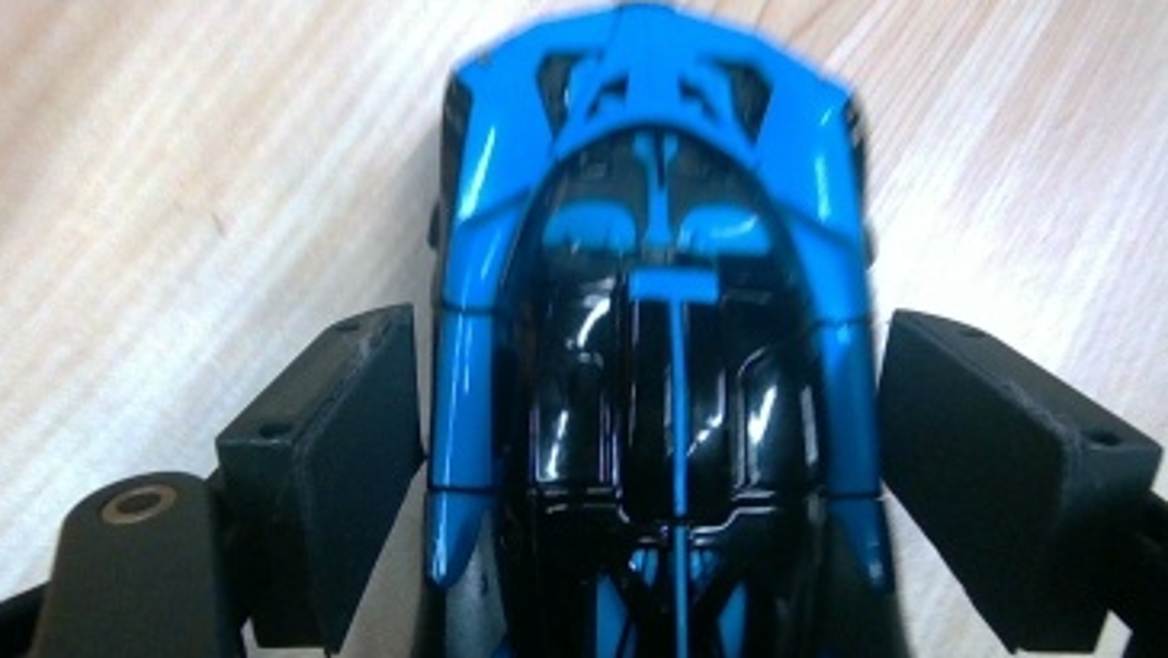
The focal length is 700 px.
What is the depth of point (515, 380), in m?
0.08
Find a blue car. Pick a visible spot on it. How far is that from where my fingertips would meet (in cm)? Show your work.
Where the fingertips would meet: at (643, 377), depth ≈ 11.4 cm
Blue car: at (656, 560), depth ≈ 7.3 cm
Ahead = object depth - fingertip depth = 7.3 - 11.4 = -4.1 cm
Right of the fingertips ≈ -0.2 cm
Down from the fingertips ≈ 1.7 cm
Distance = √(ahead² + right² + down²) = √((-4.1)² + (-0.2)² + 1.7²) = 4.4 cm
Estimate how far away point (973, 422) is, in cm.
7.5
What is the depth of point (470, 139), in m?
0.10
